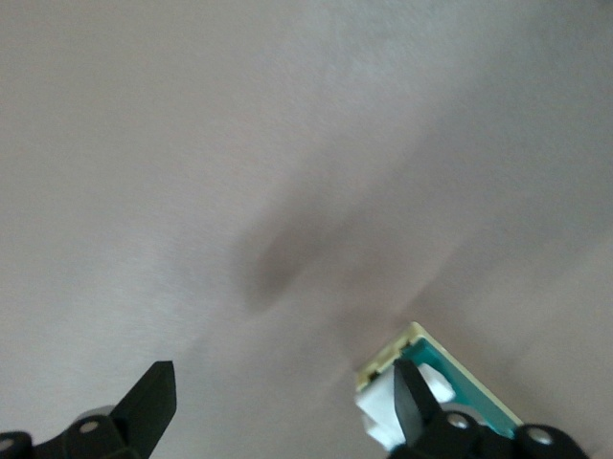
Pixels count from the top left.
> how far away is point [245, 47] from the camera in this shot
Use a full sentence.
The depth of point [245, 47] is 17.0 centimeters.
> What's the camera's distance to point [160, 155]? Use a full sentence.
From where the picture was taken, point [160, 155] is about 18.0 centimeters away.
> Give the depth of point [551, 144] relative to the camera. Use a full sentence.
Point [551, 144] has a depth from the camera of 17.0 centimeters.
